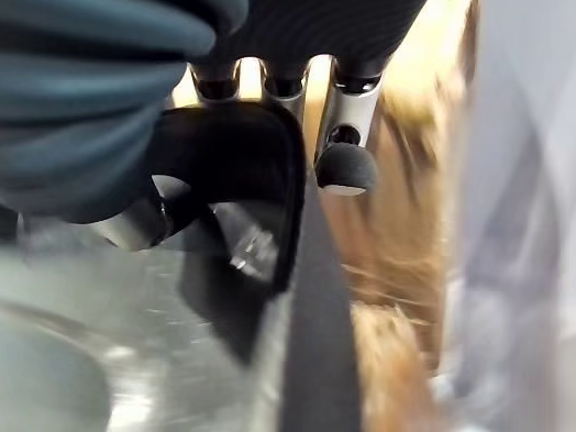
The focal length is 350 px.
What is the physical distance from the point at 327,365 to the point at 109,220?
2.46 inches

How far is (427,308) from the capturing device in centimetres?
19.1

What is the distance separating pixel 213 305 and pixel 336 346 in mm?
88

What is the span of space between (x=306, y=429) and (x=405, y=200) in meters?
0.13

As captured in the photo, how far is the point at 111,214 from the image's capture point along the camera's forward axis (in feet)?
0.27

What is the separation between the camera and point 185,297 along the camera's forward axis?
0.559 feet

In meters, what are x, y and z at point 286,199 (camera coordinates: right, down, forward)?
(-0.001, -0.004, 0.093)

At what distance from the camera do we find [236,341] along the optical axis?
151 millimetres

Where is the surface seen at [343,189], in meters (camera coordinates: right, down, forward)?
(0.017, -0.008, 0.110)

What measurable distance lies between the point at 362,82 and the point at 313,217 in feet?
0.14

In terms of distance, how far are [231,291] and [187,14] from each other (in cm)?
11.2

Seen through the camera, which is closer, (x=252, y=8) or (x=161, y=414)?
(x=252, y=8)

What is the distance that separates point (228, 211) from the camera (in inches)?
5.34

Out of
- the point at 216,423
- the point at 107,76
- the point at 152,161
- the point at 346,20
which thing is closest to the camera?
the point at 107,76

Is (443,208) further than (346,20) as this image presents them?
Yes

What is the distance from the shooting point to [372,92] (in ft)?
0.35

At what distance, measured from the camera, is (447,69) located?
15.5 cm

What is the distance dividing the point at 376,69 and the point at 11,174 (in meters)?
0.09

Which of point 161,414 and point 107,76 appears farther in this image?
point 161,414

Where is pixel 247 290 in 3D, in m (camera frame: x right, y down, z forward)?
(-0.016, 0.030, 0.138)

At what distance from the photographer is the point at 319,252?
83 mm

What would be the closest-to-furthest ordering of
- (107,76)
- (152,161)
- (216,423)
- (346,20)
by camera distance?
(107,76), (346,20), (152,161), (216,423)

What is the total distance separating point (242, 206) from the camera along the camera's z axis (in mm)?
125
